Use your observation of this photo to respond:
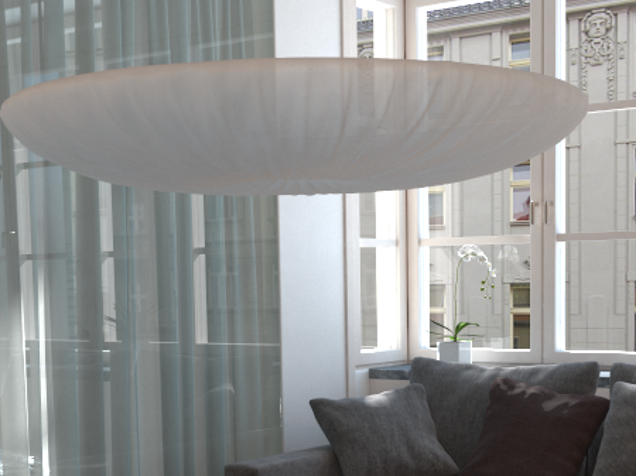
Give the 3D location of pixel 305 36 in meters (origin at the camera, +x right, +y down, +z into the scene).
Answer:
(-0.05, -0.81, 5.26)

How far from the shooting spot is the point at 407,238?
5837 millimetres

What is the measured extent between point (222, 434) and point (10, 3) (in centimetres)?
174

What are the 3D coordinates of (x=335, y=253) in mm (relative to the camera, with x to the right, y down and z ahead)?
(75, 70, 5378)

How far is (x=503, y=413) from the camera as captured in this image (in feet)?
15.1

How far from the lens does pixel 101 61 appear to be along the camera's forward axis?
14.2 feet

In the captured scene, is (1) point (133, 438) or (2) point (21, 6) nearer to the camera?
(2) point (21, 6)

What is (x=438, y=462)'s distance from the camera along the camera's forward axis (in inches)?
183

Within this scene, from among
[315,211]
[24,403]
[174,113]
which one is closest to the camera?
[174,113]

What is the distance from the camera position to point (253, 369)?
4.91 m

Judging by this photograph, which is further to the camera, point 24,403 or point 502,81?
point 24,403

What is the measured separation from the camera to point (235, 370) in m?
4.82

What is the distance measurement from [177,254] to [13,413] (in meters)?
0.93

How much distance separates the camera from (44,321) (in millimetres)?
4067

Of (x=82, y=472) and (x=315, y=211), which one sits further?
(x=315, y=211)

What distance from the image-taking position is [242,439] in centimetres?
484

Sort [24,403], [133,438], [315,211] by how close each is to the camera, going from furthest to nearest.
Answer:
1. [315,211]
2. [133,438]
3. [24,403]

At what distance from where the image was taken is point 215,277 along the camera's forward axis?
4752mm

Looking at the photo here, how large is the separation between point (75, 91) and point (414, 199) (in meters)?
3.24

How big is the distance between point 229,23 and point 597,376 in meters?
1.92

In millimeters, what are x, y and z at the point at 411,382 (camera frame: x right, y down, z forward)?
(384, 588, 5081)

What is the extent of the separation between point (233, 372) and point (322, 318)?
62 cm

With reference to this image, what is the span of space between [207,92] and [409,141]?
18.2 inches
